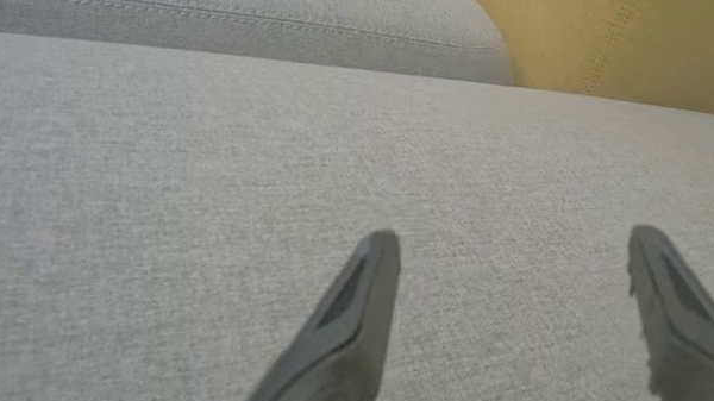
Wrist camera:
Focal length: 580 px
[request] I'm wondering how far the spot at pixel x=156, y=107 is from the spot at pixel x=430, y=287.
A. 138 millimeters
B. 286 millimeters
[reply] A
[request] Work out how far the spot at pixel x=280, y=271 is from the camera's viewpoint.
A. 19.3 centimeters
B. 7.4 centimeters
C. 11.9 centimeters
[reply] A
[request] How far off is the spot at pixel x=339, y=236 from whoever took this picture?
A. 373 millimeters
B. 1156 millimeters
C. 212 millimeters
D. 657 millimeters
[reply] C
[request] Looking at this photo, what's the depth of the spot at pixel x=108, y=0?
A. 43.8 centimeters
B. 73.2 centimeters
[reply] A
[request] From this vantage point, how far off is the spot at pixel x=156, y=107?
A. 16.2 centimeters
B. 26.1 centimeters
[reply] B
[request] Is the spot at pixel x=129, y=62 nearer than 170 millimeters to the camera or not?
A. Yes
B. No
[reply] B
